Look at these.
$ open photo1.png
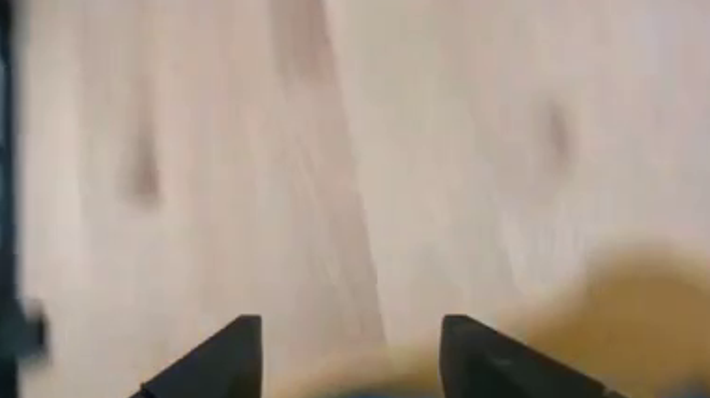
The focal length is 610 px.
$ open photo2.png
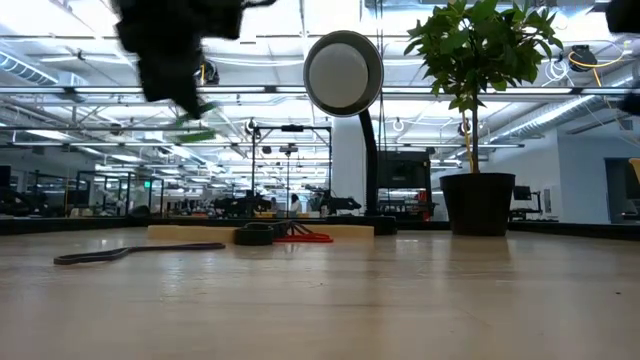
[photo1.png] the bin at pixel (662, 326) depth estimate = 17.7 centimetres.
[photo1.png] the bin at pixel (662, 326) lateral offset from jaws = Right by 9.9 centimetres.
